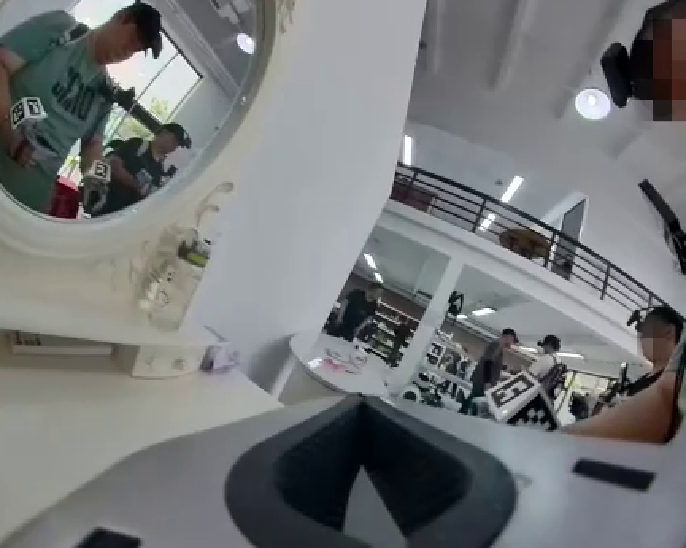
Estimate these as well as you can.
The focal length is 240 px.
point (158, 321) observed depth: 0.40 meters
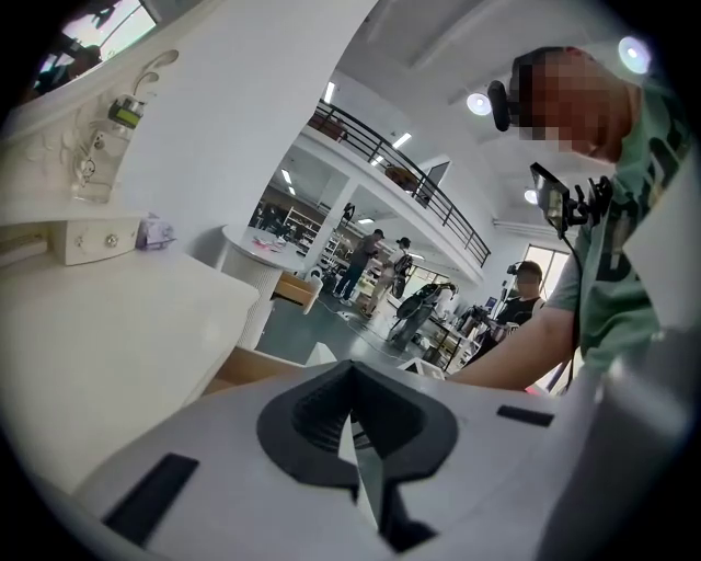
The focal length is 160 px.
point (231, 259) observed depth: 0.81 meters
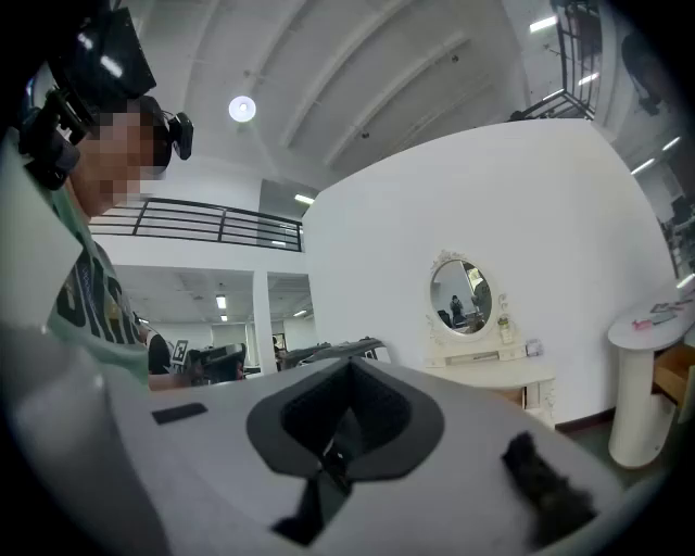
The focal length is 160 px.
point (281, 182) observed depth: 3.78 meters
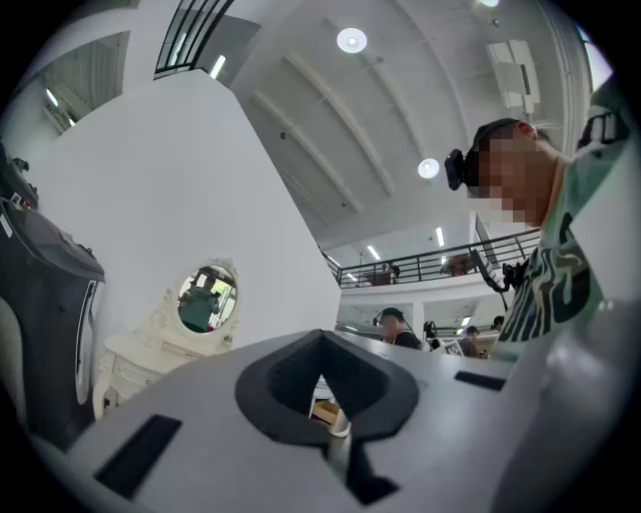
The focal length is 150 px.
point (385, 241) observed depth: 5.74 meters
